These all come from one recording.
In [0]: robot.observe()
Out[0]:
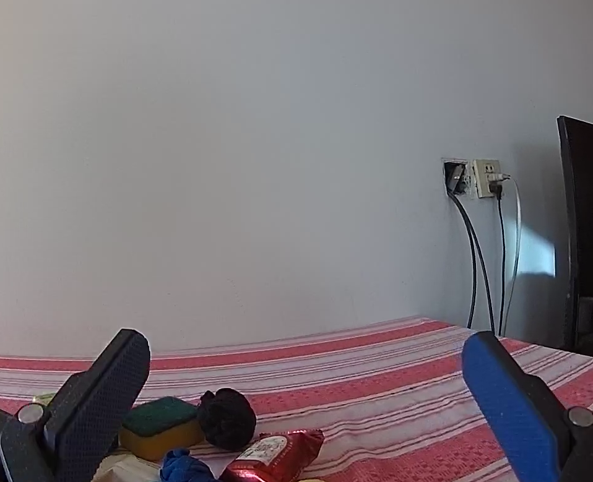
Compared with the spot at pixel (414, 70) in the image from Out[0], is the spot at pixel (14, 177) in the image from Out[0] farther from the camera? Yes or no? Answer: no
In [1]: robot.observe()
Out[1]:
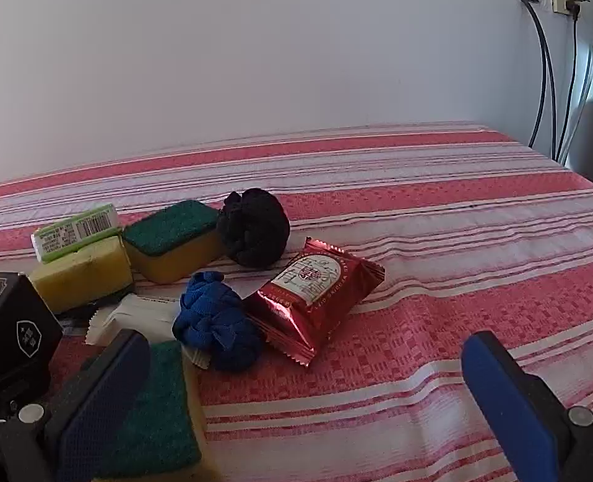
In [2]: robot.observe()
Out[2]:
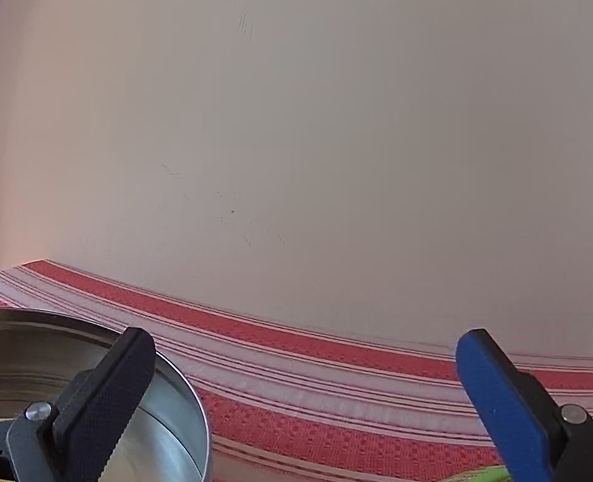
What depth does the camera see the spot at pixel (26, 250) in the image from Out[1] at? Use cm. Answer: 29.1 centimetres
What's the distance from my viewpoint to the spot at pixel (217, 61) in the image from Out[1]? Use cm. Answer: 47.0 centimetres
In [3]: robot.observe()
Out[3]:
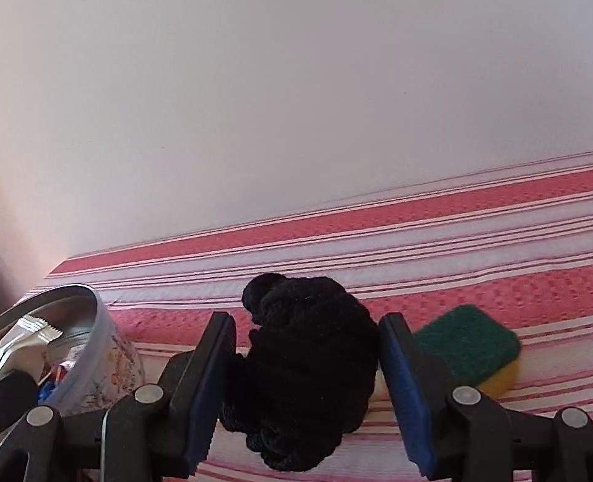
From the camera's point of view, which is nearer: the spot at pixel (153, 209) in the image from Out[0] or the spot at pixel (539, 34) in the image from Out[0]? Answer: the spot at pixel (153, 209) in the image from Out[0]
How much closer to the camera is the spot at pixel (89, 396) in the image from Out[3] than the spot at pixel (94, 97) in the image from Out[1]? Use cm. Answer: 25.5 centimetres
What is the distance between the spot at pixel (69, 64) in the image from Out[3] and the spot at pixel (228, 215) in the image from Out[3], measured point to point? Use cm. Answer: 35.1 centimetres
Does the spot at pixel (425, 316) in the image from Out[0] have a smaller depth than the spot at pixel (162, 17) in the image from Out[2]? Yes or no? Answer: no
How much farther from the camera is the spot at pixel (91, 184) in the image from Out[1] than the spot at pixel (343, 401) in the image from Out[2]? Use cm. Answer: 9.4 centimetres
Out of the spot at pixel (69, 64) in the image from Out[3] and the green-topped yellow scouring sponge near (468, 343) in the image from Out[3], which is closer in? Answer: the green-topped yellow scouring sponge near (468, 343) in the image from Out[3]
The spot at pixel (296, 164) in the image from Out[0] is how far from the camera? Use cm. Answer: 63.6 centimetres
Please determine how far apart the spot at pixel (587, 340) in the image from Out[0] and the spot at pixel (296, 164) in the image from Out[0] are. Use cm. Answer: 72.0 centimetres
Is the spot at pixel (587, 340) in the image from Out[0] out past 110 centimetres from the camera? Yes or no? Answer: no
